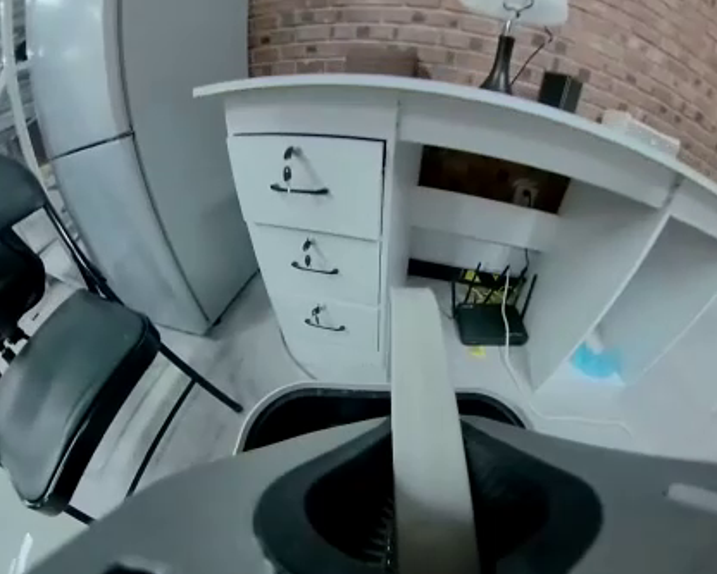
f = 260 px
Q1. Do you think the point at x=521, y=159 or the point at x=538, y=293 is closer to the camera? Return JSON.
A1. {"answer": "point at x=521, y=159"}

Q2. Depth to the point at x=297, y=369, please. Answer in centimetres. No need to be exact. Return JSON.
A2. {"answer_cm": 83}

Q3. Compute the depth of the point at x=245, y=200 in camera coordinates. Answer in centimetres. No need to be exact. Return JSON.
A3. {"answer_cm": 52}

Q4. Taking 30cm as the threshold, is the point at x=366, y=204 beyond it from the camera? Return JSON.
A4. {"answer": true}

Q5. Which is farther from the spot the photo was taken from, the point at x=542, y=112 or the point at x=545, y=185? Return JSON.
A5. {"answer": "point at x=545, y=185"}

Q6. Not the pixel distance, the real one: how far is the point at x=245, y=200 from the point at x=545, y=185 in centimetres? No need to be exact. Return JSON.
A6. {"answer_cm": 96}

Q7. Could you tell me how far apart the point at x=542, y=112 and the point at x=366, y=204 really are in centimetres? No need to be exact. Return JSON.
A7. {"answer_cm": 31}

